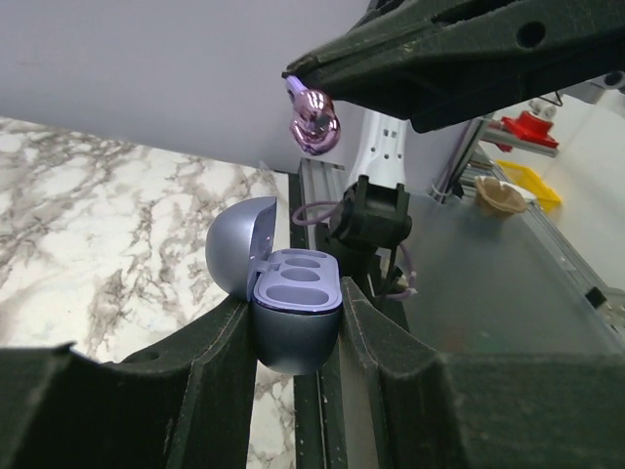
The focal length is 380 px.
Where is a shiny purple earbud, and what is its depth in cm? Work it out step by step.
Location: (315, 127)
Opposite edges: (293, 116), (334, 113)
Size in pixels = sqrt((334 - 293)^2 + (116 - 113)^2) = 41 px
Real size: about 1.3 cm
Depth = focal length * real size / size in pixels = 380 * 1.3 / 41 = 12.0 cm
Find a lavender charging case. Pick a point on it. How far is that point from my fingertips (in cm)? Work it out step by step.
Where the fingertips would meet: pixel (298, 287), depth: about 14.9 cm
Lavender charging case: pixel (291, 285), depth: about 11.6 cm
Ahead = object depth - fingertip depth = 11.6 - 14.9 = -3.3 cm
Right of the fingertips: about -0.1 cm
Down from the fingertips: about -0.5 cm
Straight-line distance = sqrt(ahead^2 + right^2 + down^2) = sqrt((-3.3)^2 + (-0.1)^2 + (-0.5)^2) = 3.3 cm
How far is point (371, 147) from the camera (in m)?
0.46
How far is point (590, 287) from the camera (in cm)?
69.6
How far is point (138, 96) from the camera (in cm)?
65.3
